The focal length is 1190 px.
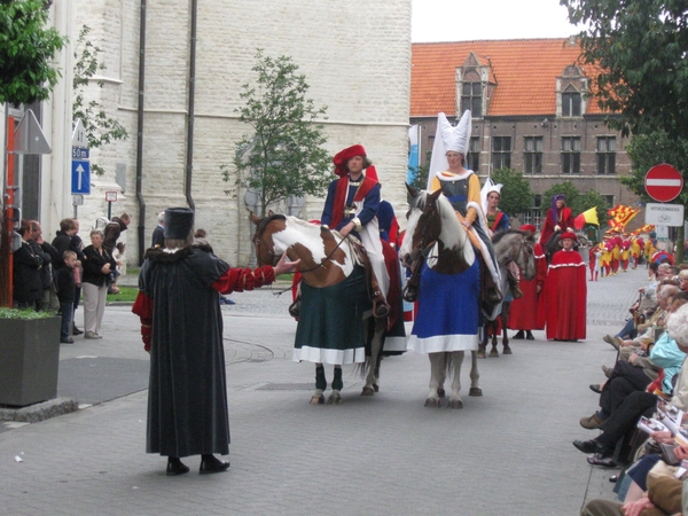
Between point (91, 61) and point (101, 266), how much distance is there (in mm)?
16266

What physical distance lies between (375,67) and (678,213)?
1137 inches

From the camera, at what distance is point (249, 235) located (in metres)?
46.3

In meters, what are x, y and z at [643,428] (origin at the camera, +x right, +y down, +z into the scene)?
(1.51, 0.86, 5.99)

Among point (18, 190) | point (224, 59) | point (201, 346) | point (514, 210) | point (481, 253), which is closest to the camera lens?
point (201, 346)

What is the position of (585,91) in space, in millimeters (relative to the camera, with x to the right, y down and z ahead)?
(4411, -3049, 21734)

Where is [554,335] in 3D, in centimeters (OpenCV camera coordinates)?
(339, 125, 1917)

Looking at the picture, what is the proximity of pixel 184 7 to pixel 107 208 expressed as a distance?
10.4m

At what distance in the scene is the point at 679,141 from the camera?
2031 cm

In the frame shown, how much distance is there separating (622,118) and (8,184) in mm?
9611

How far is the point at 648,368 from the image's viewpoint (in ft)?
28.5

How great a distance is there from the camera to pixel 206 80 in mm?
45719

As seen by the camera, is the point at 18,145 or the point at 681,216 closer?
the point at 18,145

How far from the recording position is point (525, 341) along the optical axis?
19.0 meters

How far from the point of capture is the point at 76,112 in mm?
30062

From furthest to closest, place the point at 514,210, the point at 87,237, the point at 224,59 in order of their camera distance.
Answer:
the point at 514,210 > the point at 224,59 > the point at 87,237

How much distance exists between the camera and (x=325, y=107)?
145 feet

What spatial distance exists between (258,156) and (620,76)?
82.9 feet

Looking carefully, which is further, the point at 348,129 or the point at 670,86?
the point at 348,129

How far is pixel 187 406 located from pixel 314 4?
4053cm

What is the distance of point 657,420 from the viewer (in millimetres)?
6020

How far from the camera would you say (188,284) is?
7.81m

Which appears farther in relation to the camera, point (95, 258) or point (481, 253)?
point (95, 258)
